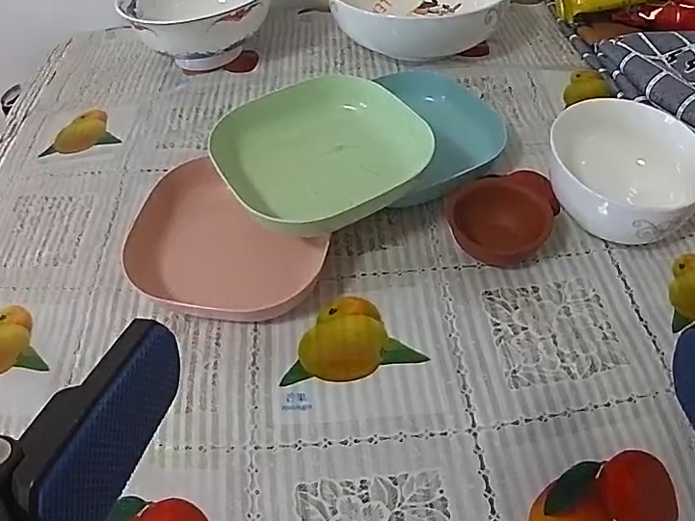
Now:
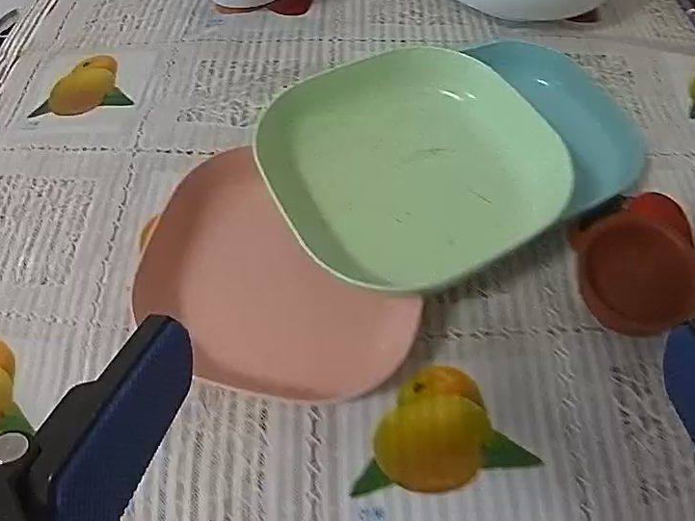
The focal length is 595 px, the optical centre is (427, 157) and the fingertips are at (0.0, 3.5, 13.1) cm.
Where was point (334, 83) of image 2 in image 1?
[266, 105]
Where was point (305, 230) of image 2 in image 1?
[247, 200]
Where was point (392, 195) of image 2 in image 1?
[310, 178]
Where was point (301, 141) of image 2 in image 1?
[244, 147]
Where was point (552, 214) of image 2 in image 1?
[419, 173]
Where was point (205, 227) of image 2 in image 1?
[177, 213]
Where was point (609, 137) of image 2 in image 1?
[481, 129]
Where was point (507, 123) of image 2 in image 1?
[392, 122]
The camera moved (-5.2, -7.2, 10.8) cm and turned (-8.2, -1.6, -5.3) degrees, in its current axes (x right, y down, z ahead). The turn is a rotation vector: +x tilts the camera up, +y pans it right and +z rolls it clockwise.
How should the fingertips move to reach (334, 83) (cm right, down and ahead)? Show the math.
In image 1: (266, 105)
Lens distortion: small
Corrected for the turn = (266, 105) rotated by (8.2, 1.6, 5.3) degrees = (289, 4)
Disparity in y = 4 - 83 = -79 px
Pixels from centre = 4 - 157 = -153 px
Depth = (focal length * move down - pixels from centre * move ahead) / disparity = (595 * (-7.2) - (-153) * 10.8) / (-79) = (-4284 - (-1652.4)) / (-79) = -2631.6 / (-79) = 33.3 cm
Right of the camera = (x - centre x) * depth / focal length = (334 - 427) * 33.3 / 595 = -5.2 cm
Down from the camera = (y - centre y) * depth / focal length = (83 - 157) * 33.3 / 595 = -4.1 cm
Offset = (right, down, depth) - fingertips = (-5.2, -4.1, 33.3) - (0.0, 3.5, 13.1) = (-5.2, -7.6, 20.2) cm
Would the fingertips close on that exact spot? no
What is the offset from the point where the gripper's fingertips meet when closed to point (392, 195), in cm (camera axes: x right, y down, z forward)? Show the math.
In image 1: (310, 178)
Lens distortion: small
Corrected for the turn = (310, 178) rotated by (8.2, 1.6, 5.3) degrees = (329, 83)
Disparity in y = 83 - 195 = -112 px
Pixels from centre = 83 - 157 = -74 px
Depth = (focal length * move down - pixels from centre * move ahead) / disparity = (595 * (-7.2) - (-74) * 10.8) / (-112) = (-4284 - (-799.2)) / (-112) = -3484.8 / (-112) = 31.1 cm
Right of the camera = (x - centre x) * depth / focal length = (392 - 427) * 31.1 / 595 = -1.8 cm
Down from the camera = (y - centre y) * depth / focal length = (195 - 157) * 31.1 / 595 = 2.0 cm
Offset = (right, down, depth) - fingertips = (-1.8, 2.0, 31.1) - (0.0, 3.5, 13.1) = (-1.8, -1.5, 18.0) cm
Would the fingertips close on that exact spot? no
